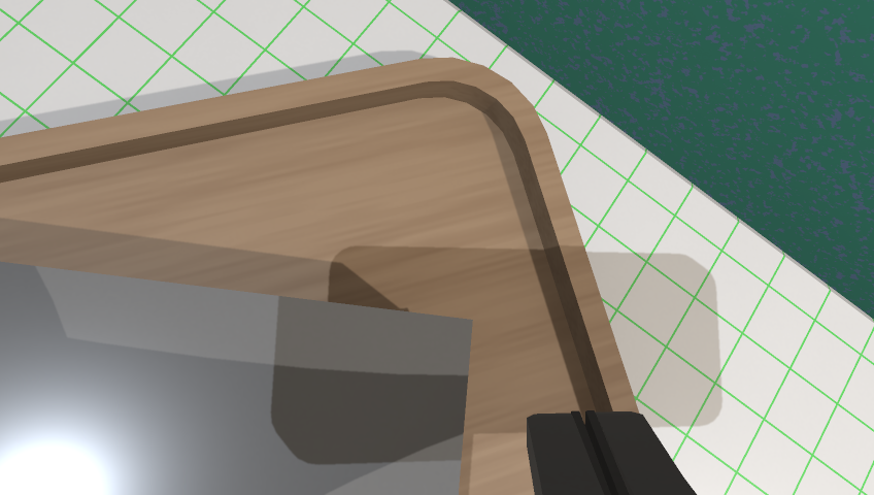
From the tips of the fingers, how far forward along the approach axis is the tray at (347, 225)? Answer in metres. Tell me briefly. 0.046 m or so.
Tell me how much farther the gripper must advance to line up with the surface at (11, 248). Answer in metres. Tell me briefly. 0.034 m from the fingertips.
What's the forward offset of the surface at (146, 240) from the fingertips along the tool axis? Answer in metres. Tell me briefly. Around 0.038 m to go.
How far ahead along the tool axis is the surface at (517, 173) from the TCP? Answer in metres. Tell me briefly. 0.058 m in the pointing direction.
Is the closest approach of the TCP's axis to the tray within 0.02 m? Nope.
How far must the arm move sideways so the gripper is aligned with the block? Answer in metres. Tell me briefly. From here, 0.051 m to the left.
Looking down from my wrist, is the surface at (146, 240) off to my left? Yep.
Across and up/down, how far is the surface at (11, 248) from where the TCP is pointing? Answer in metres. Tell me briefly. That's 0.095 m to the left and 0.016 m up.
